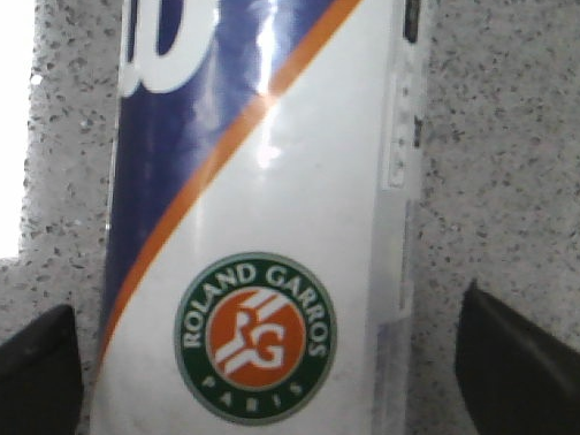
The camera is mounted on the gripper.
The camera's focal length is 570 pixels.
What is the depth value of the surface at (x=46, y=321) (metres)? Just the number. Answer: 0.103
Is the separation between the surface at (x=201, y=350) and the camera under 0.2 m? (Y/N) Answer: Y
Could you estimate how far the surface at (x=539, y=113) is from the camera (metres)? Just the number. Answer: 0.201
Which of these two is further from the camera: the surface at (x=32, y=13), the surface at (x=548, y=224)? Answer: surface at (x=548, y=224)
